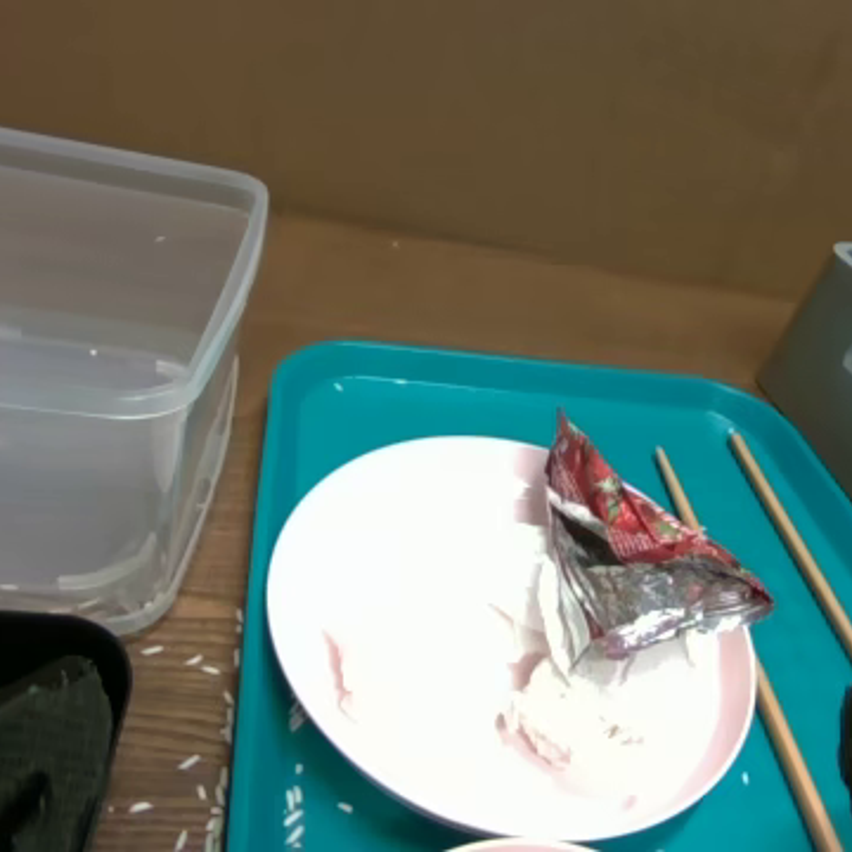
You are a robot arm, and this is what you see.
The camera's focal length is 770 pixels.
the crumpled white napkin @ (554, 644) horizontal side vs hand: right
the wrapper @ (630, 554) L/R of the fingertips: right
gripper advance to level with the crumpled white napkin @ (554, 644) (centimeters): 13.3
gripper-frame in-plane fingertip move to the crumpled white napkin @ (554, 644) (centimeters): right: 2.7 / down: 11.0
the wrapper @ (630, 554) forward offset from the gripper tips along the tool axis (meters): 0.146
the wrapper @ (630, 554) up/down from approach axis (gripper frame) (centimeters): down: 8.2
